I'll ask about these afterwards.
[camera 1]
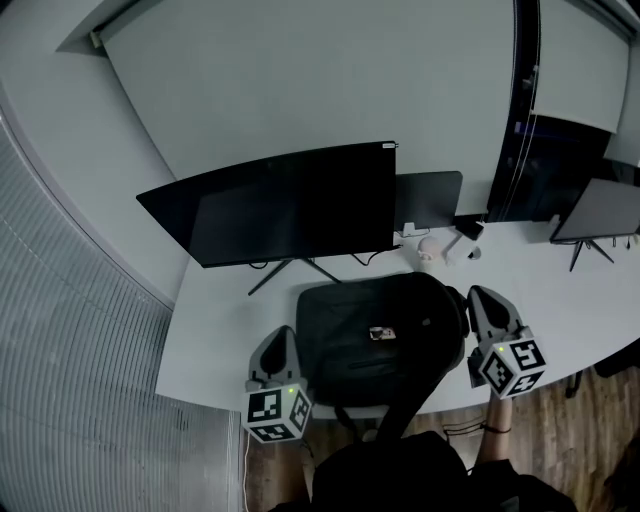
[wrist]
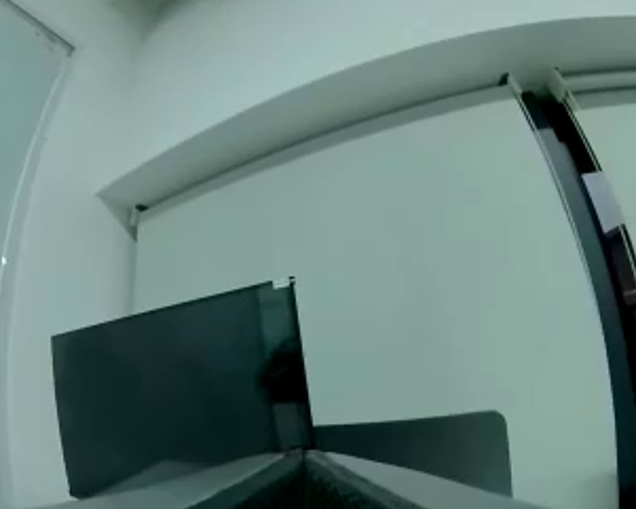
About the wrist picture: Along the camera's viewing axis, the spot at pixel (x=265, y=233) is 34 inches out.
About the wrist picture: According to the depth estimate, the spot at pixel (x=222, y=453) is 14 inches from the camera.
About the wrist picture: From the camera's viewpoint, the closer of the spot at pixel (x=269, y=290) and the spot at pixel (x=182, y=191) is the spot at pixel (x=269, y=290).
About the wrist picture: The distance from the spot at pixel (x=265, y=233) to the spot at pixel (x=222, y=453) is 23 inches.
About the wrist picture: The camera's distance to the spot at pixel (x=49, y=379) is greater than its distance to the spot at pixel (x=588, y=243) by 4 inches.
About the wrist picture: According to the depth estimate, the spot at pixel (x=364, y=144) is 33 inches from the camera.
